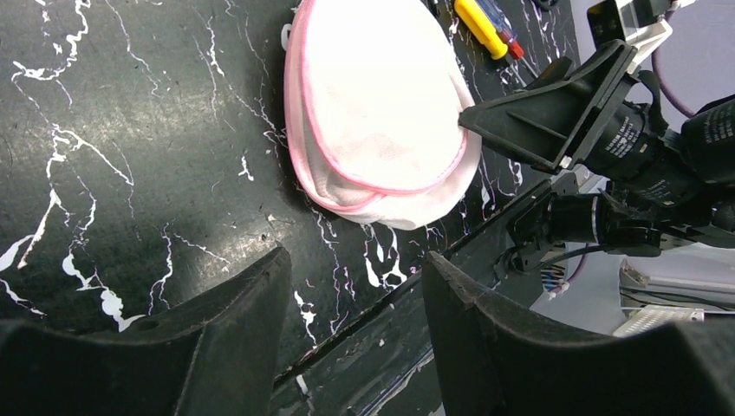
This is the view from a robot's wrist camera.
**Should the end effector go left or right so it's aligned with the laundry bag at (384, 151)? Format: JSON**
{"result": "right"}

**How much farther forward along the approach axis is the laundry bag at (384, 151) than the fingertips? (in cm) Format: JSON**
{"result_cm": 11.6}

